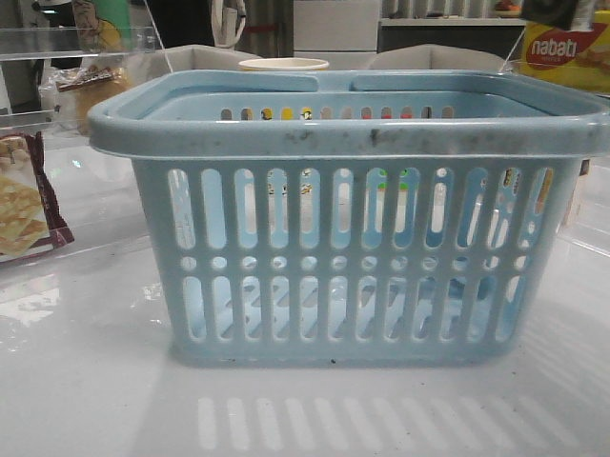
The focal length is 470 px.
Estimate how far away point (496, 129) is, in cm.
23.9
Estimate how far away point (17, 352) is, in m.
0.357
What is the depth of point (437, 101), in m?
0.443
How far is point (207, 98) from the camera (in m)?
0.440
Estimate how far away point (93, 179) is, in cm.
73.5
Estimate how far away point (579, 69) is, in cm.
58.1
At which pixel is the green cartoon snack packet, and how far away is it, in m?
(102, 26), 0.587 m
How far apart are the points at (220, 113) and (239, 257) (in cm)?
20.1
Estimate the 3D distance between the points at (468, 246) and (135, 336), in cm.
26.2
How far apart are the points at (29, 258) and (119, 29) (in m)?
0.312
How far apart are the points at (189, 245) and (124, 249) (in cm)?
25.9
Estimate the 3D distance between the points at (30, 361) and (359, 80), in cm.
36.1
